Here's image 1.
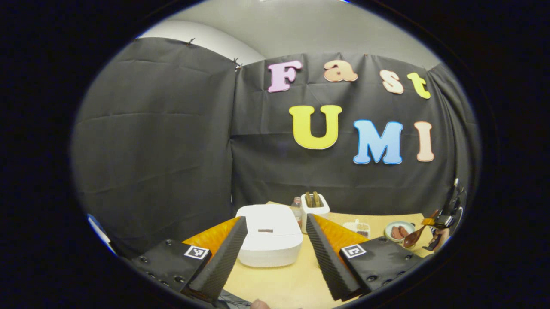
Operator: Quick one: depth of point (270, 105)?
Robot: about 100.8 centimetres
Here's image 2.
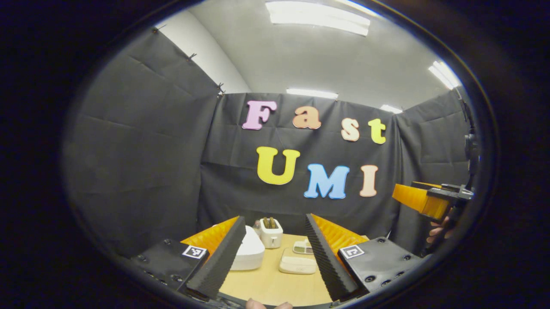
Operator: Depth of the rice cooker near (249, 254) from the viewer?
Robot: about 45.7 centimetres
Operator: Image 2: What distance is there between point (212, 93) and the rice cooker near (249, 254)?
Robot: about 154.0 centimetres
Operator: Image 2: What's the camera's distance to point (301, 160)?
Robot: about 105.6 centimetres
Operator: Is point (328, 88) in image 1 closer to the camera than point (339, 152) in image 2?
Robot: yes
